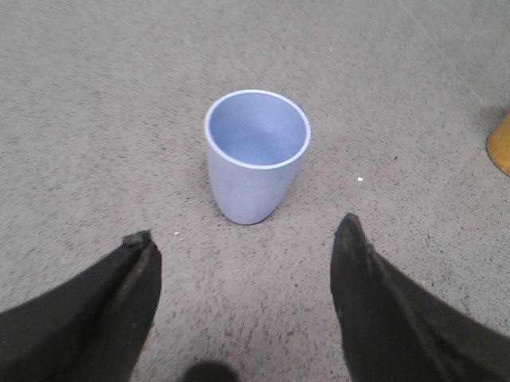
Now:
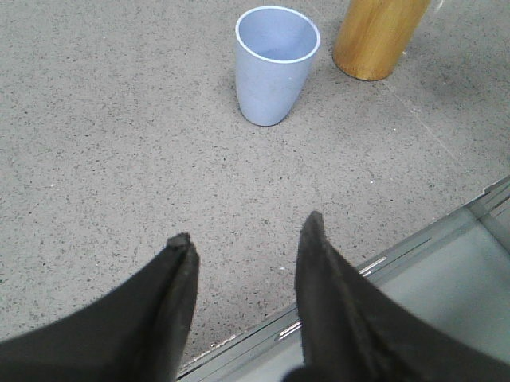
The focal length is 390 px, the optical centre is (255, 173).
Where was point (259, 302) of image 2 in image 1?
out of view
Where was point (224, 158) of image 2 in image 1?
hidden
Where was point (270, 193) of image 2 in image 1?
hidden
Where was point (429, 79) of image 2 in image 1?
out of view
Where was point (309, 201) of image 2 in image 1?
hidden
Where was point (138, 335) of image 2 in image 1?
on the gripper
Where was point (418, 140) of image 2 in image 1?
out of view
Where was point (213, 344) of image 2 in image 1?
out of view
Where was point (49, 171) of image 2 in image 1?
[176, 216]
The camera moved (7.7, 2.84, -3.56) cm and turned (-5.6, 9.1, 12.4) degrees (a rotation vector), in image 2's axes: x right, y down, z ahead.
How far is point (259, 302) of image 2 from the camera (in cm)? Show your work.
Same point in image 1: out of view, so can't triangulate
Depth ≈ 33.4 cm
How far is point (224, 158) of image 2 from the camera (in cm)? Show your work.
Same point in image 1: hidden, so can't triangulate
Depth ≈ 40.8 cm
